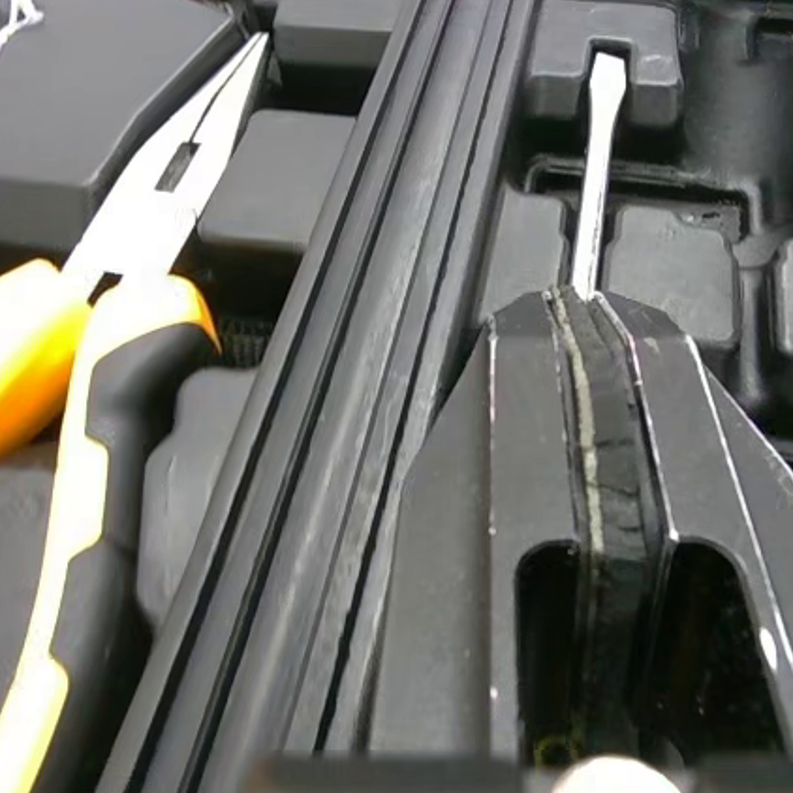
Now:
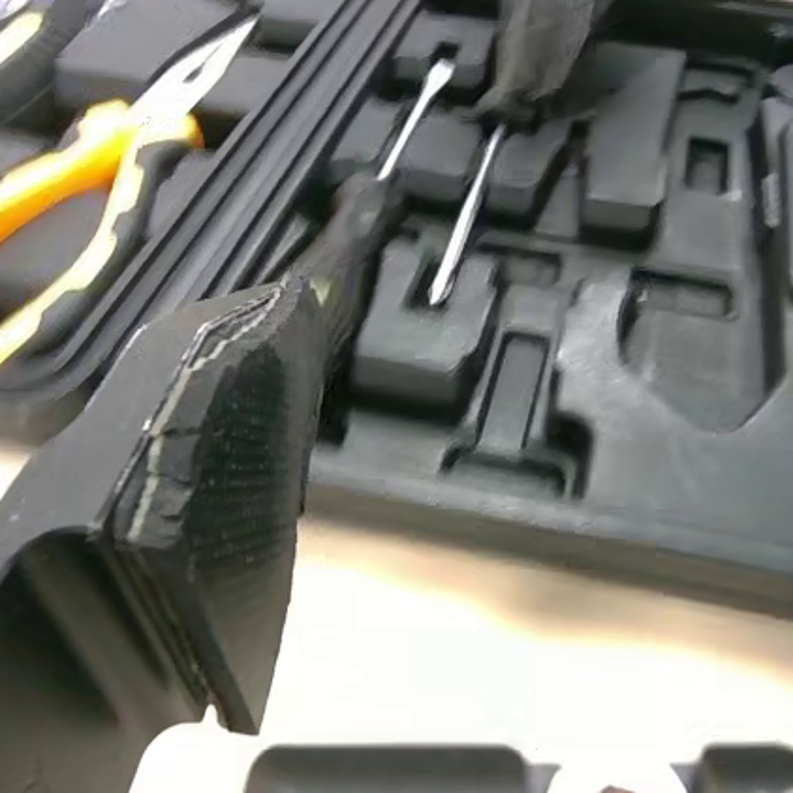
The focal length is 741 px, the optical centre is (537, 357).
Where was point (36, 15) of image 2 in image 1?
out of view
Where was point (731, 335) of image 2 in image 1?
out of view
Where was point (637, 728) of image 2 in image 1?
out of view
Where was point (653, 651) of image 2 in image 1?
out of view
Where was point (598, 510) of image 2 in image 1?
out of view
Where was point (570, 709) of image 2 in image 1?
out of view
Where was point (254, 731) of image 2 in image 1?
out of view
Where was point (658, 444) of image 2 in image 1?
out of view
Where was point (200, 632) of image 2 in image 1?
on the gripper
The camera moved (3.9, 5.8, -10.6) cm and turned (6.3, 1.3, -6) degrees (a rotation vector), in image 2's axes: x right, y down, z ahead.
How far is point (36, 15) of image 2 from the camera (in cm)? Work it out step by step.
In image 1: out of view, so can't triangulate
Depth by eye ≈ 25.4 cm
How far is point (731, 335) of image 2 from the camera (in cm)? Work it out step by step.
In image 1: out of view, so can't triangulate
Depth by eye ≈ 19.9 cm
